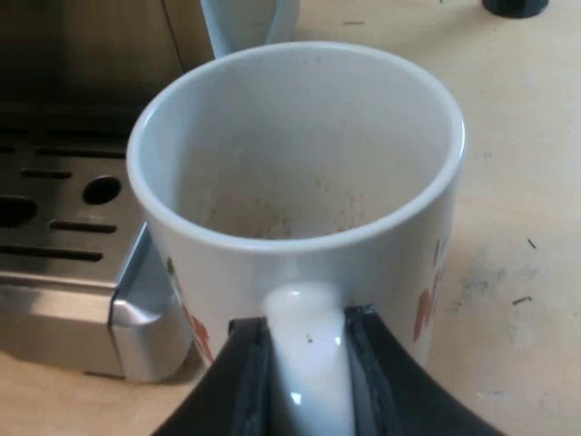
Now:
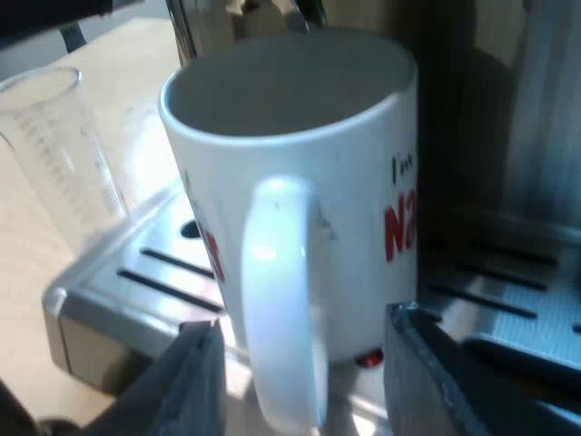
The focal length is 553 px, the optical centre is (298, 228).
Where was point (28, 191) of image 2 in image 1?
out of view
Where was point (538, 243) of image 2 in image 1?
[23, 119]
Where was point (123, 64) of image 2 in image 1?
out of view
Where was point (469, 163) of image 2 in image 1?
out of view
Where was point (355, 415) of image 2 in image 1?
out of view
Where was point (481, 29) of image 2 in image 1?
out of view
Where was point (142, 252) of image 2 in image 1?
out of view
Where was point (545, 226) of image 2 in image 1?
[26, 106]
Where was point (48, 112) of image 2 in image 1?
out of view
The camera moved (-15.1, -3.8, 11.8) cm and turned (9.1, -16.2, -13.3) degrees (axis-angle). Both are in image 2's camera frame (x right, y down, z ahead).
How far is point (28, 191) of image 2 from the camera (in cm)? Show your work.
Same point in image 1: out of view, so can't triangulate
Depth by eye ≈ 44.2 cm
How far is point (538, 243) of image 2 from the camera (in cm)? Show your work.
Same point in image 1: (23, 119)
Lens distortion: small
Corrected for the turn = (23, 119) rotated by (-9.1, 16.2, 13.3) degrees = (220, 177)
Disparity in x = 220 - 538 = -318 px
Pixels from centre = 220 - 298 = -78 px
Depth = (focal length * move right - pixels from centre * move ahead) / disparity = (553 * (-15.1) - (-78) * 11.8) / (-318) = (-8350.3 - (-920.4)) / (-318) = -7429.9 / (-318) = 23.4 cm
